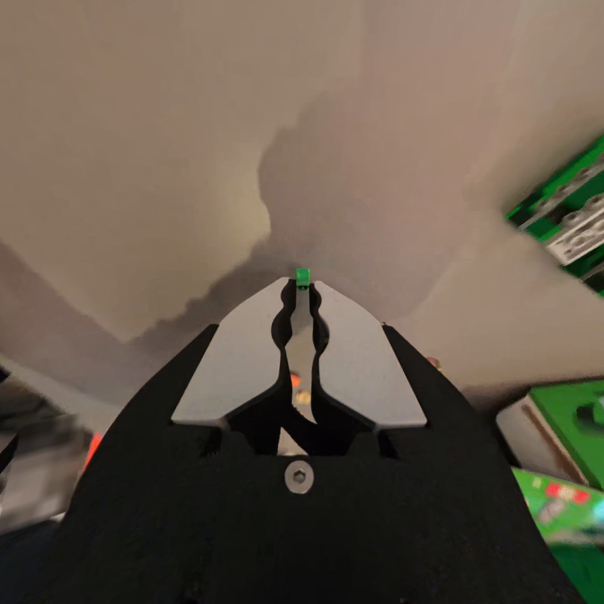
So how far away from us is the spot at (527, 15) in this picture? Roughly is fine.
Depth: 0.09 m.
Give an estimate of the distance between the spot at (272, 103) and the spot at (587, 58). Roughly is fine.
~0.12 m
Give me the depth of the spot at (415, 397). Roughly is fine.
Estimated at 0.07 m.
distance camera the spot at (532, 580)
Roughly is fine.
0.04 m or so.
